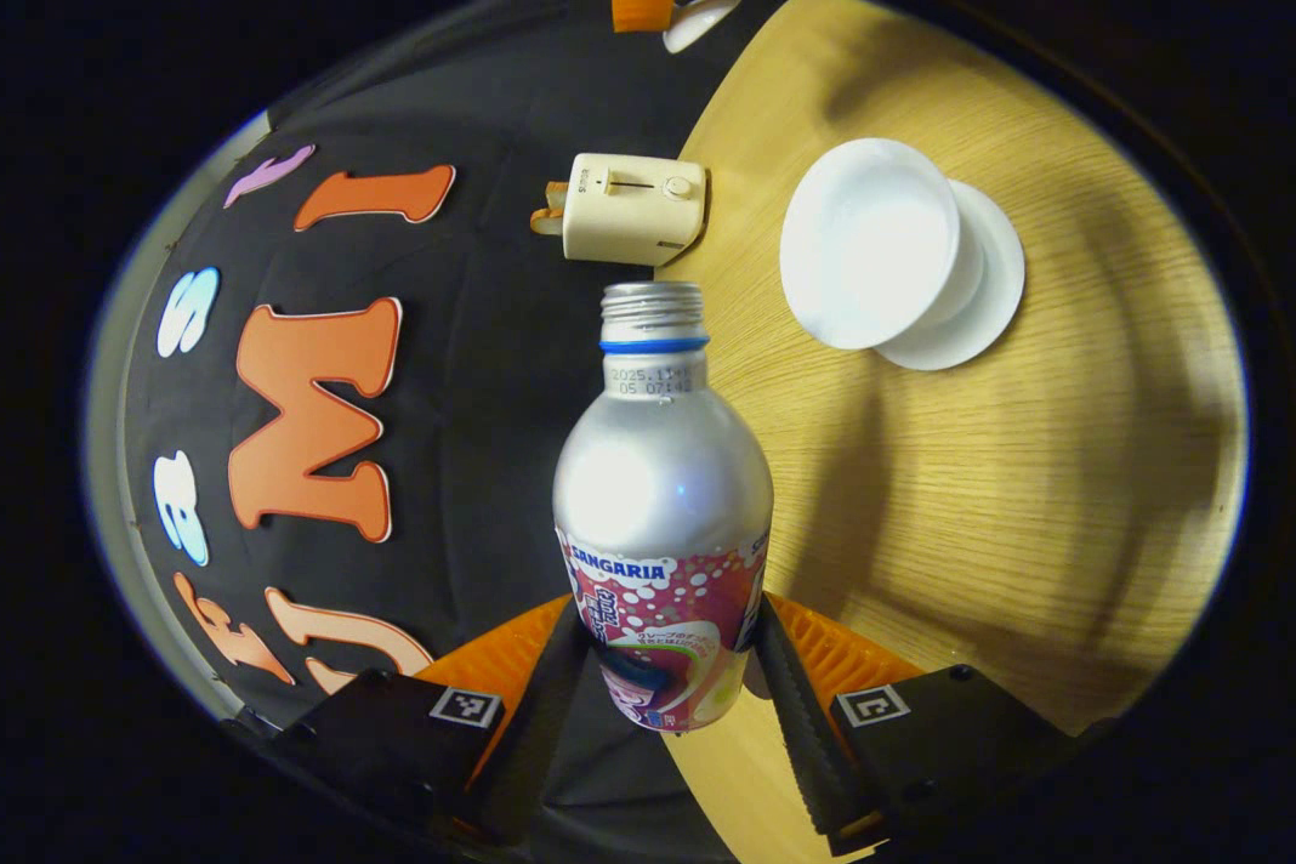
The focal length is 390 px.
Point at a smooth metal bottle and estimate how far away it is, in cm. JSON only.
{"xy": [663, 483], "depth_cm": 8.6}
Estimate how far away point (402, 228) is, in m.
0.383
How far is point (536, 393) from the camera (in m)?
0.492
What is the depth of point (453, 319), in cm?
45.0
